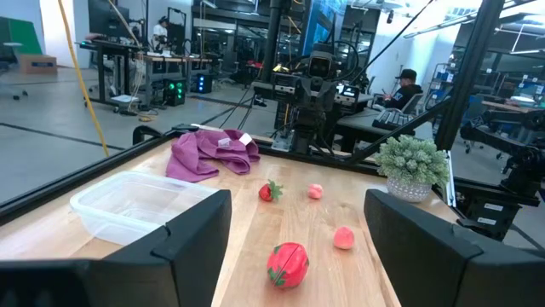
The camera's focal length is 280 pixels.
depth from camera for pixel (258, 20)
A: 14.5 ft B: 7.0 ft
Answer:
A
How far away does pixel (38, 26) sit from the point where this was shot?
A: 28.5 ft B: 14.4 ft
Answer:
B
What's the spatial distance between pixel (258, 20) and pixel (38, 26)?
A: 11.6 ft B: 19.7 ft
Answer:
A
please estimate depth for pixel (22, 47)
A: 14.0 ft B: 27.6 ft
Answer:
A
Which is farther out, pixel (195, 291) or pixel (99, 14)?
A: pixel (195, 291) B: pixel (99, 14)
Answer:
B
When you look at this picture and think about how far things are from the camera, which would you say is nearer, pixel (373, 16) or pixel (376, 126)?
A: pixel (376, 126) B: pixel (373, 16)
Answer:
A
